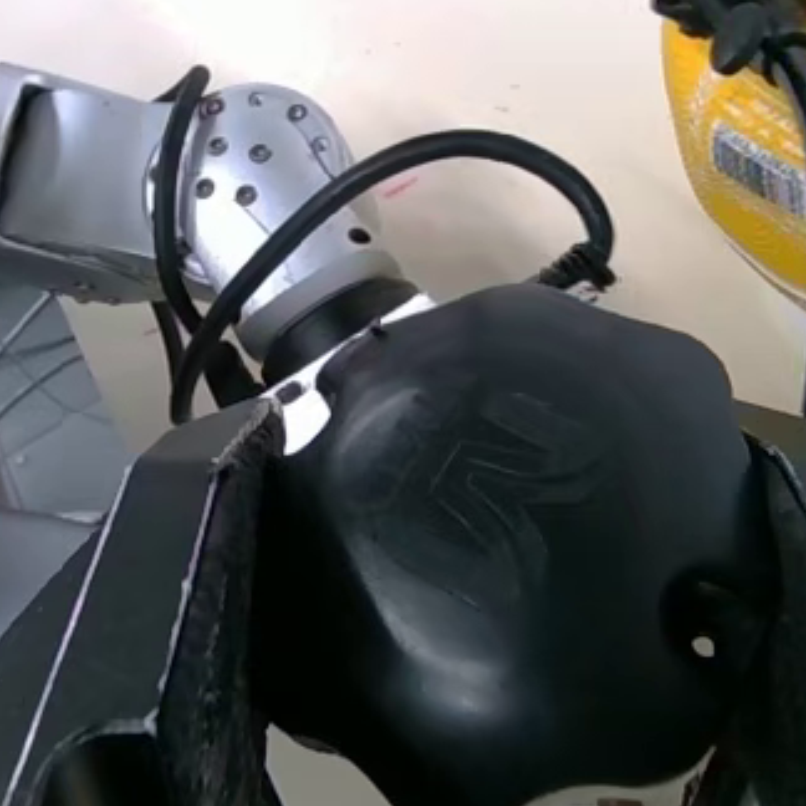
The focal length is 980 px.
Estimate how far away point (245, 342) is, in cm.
23.4
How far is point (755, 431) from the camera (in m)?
0.083
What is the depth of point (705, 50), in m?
0.229
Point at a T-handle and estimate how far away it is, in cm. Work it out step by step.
Location: (496, 546)
Endpoints: (269, 500), (703, 620)
Apparent size = sqrt((703 - 269)^2 + (620 - 500)^2) = 450 px
Actual size: about 3.7 cm
Distance from the camera = focal length * actual size / apparent size = 980 * 3.7 / 450 = 8.1 cm
